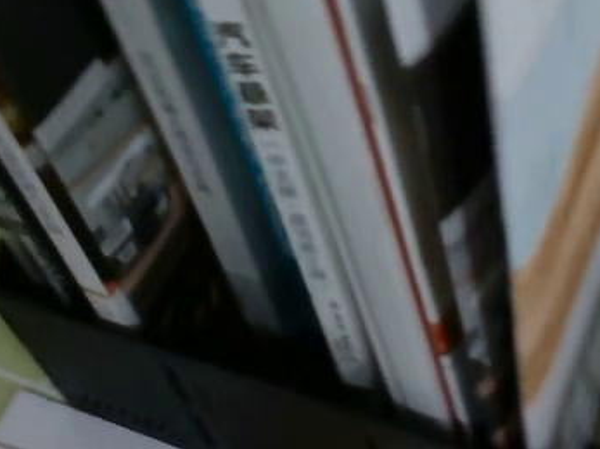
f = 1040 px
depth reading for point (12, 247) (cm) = 41
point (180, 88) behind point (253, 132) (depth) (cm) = 5
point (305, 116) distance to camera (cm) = 27
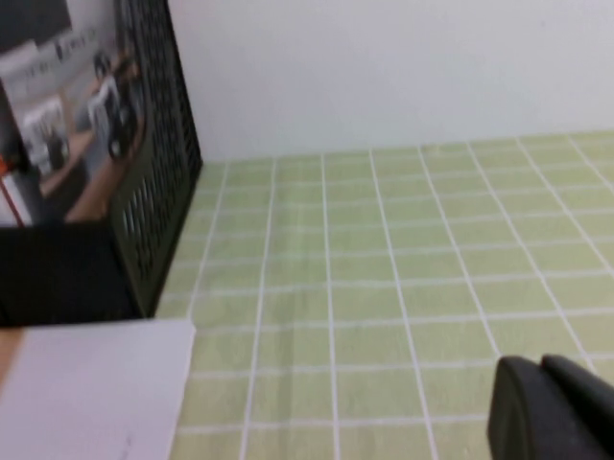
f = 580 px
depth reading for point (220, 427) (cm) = 32
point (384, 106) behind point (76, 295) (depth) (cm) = 22
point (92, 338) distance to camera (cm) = 37
